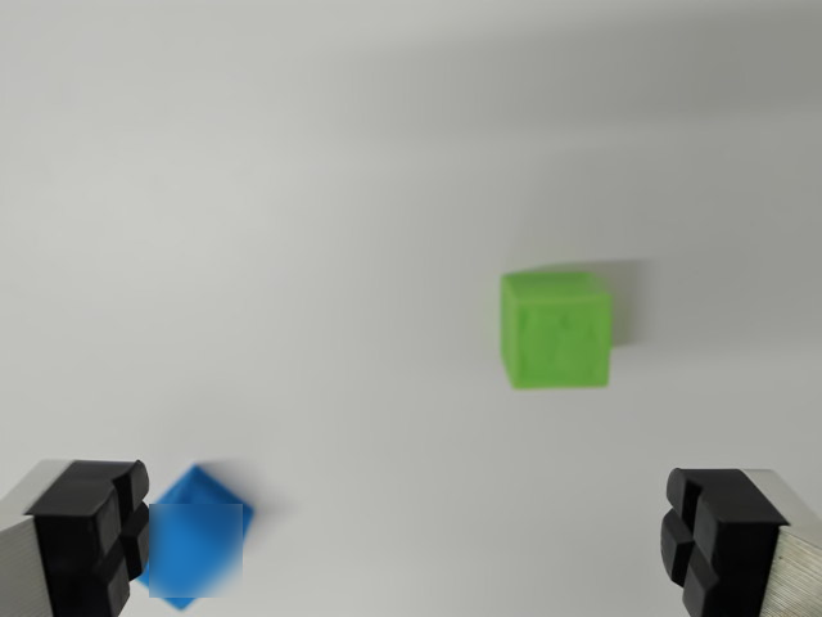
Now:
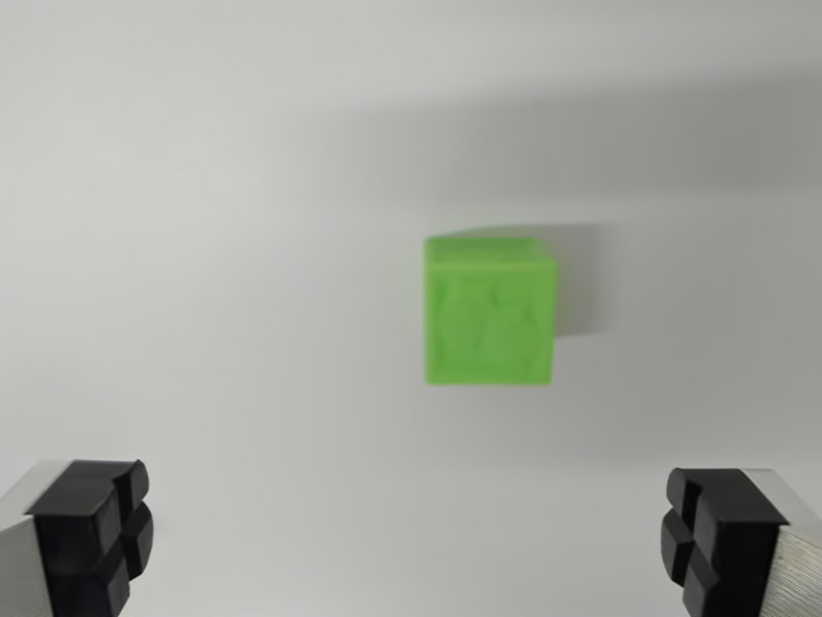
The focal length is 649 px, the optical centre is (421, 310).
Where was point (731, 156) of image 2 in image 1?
[742, 203]
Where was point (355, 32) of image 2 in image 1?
[447, 122]
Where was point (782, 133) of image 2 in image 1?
[782, 184]
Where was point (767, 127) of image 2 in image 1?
[770, 180]
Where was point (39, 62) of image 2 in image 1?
[205, 153]
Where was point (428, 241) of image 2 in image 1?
[504, 276]
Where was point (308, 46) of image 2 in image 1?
[412, 134]
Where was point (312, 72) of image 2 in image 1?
[414, 153]
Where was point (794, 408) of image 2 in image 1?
[799, 398]
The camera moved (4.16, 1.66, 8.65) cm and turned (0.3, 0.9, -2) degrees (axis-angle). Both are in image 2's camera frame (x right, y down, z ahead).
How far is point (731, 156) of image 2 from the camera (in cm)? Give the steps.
Same point in image 1: (742, 203)
Lens distortion: small
With the camera's turn undone = (742, 203) rotated by (-0.3, -0.9, 2) degrees = (733, 218)
Shift in y = 218 - 156 = 62 px
Pixels from centre = 218 - 310 = -92 px
Depth = (focal length * move down - pixels from centre * move ahead) / shift = (649 * 1.66 - (-92) * 8.65) / 62 = (1077.34 - (-795.8)) / 62 = 1873.14 / 62 = 30.2 cm
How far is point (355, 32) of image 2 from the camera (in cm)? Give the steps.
Same point in image 1: (447, 122)
Lens distortion: small
With the camera's turn undone = (447, 122) rotated by (-0.3, -0.9, 2) degrees = (443, 127)
Shift in y = 127 - 32 = 95 px
Pixels from centre = 127 - 310 = -183 px
Depth = (focal length * move down - pixels from centre * move ahead) / shift = (649 * 1.66 - (-183) * 8.65) / 95 = (1077.34 - (-1582.95)) / 95 = 2660.29 / 95 = 28.0 cm
